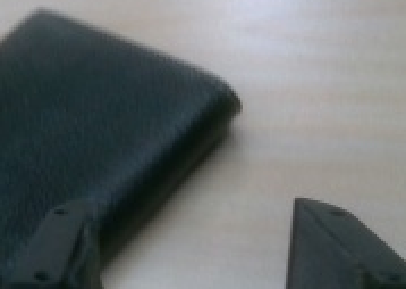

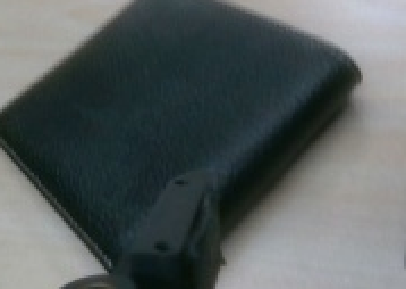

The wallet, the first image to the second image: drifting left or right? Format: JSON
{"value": "right"}
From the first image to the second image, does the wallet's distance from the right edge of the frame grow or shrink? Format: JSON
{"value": "shrink"}
